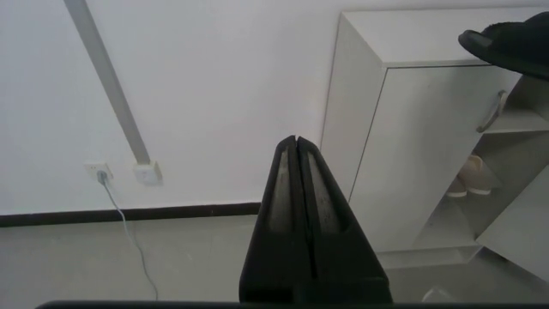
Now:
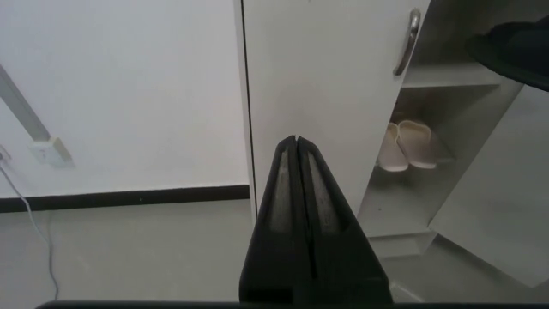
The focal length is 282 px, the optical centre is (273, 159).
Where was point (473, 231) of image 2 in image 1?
[518, 246]
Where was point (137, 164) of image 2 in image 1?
[218, 182]
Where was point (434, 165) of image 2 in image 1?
[488, 191]
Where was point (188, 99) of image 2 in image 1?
[275, 131]
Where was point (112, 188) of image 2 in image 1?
[192, 202]
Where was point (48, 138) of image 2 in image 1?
[149, 162]
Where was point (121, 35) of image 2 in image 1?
[232, 82]
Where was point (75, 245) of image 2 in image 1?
[162, 252]
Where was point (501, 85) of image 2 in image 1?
out of view
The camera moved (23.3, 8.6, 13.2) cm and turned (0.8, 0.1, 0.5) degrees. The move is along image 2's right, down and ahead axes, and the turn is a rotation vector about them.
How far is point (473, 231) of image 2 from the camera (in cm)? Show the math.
In image 1: (518, 246)
Lens distortion: small
Without the rotation = (518, 246) rotated by (-0.8, -0.1, -0.5) degrees = (519, 248)
Parallax in x = 519 - 473 = 46 px
Pixels from centre = 519 - 273 = 246 px
Depth = (focal length * move right - pixels from centre * move ahead) / parallax = (282 * 23.3 - 246 * 13.2) / 46 = (6570.6 - 3247.2) / 46 = 3323.4 / 46 = 72.2 cm
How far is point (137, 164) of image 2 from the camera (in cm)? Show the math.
In image 1: (218, 182)
Lens distortion: small
Without the rotation = (218, 182) rotated by (-0.8, -0.1, -0.5) degrees = (218, 186)
Parallax in x = 218 - 137 = 81 px
Pixels from centre = 218 - 273 = -55 px
Depth = (focal length * move right - pixels from centre * move ahead) / parallax = (282 * 23.3 - (-55) * 13.2) / 81 = (6570.6 - (-726)) / 81 = 7296.6 / 81 = 90.1 cm
